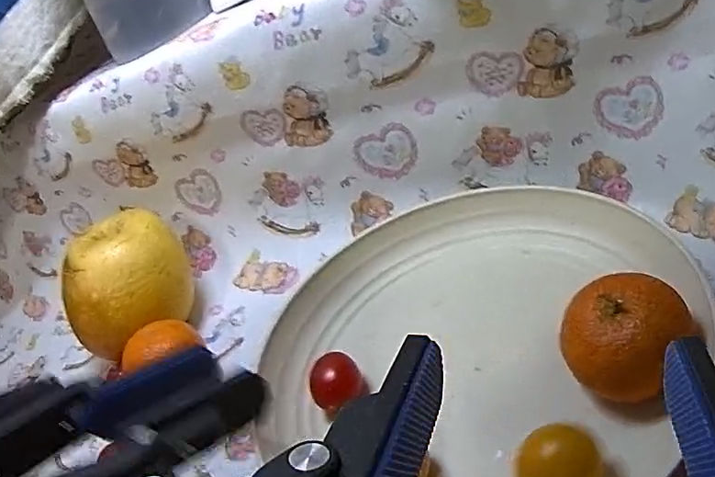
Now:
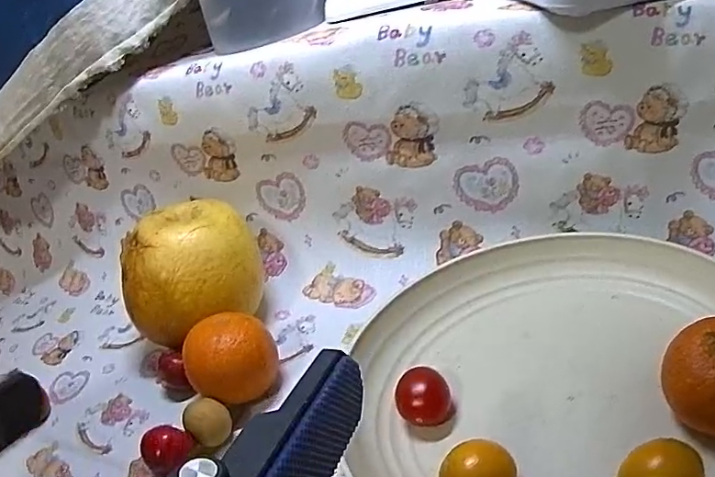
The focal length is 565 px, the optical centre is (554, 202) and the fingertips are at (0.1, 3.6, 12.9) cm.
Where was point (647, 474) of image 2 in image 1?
[542, 463]
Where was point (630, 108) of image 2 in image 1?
[517, 55]
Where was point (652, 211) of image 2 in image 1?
[558, 157]
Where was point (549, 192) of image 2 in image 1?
[449, 150]
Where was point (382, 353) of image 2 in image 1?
[297, 343]
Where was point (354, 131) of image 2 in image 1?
[251, 119]
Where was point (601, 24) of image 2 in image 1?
out of view
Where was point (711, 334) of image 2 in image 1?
[604, 296]
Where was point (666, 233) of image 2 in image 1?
[577, 177]
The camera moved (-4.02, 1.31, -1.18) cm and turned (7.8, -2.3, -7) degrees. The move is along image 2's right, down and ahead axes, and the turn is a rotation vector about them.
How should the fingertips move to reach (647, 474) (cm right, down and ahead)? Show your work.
Same point in image 1: (542, 463)
Lens distortion: too large to triangulate
Depth by eye ≈ 16.8 cm
Right of the camera ≈ 3.0 cm
Down from the camera ≈ 8.9 cm
Offset = (right, down, depth) - fingertips = (3.0, 8.9, 16.8) - (0.1, 3.6, 12.9) = (2.9, 5.3, 3.9) cm
Between the fingers? no
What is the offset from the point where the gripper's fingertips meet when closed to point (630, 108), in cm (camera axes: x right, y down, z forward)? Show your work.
Same point in image 1: (517, 55)
Lens distortion: small
Corrected for the turn = (517, 55) rotated by (-7.8, 2.3, 7) degrees = (553, 133)
Parallax in x = 553 - 630 = -77 px
Pixels from centre = 553 - 554 = -1 px
Depth = (focal length × move right - pixels from centre × move ahead) / parallax = (565 × (-4.02) - (-1) × (-1.18)) / (-77) = (-2271.3 - 1.18) / (-77) = -2272.48 / (-77) = 29.5 cm
Right of the camera = (x - centre x) × depth / focal length = (630 - 554) × 29.5 / 565 = 4.0 cm
Down from the camera = (y - centre y) × depth / focal length = (108 - 202) × 29.5 / 565 = -4.9 cm
Offset = (right, down, depth) - fingertips = (4.0, -4.9, 29.5) - (0.1, 3.6, 12.9) = (3.9, -8.5, 16.6) cm
Between the fingers? no
